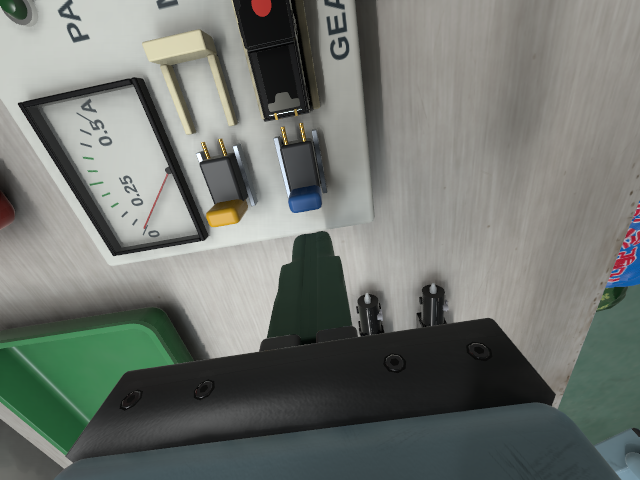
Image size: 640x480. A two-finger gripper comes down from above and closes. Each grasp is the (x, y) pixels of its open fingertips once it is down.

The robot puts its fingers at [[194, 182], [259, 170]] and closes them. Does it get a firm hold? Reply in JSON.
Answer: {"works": true}

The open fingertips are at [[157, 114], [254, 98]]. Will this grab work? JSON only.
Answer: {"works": false, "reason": "misses"}

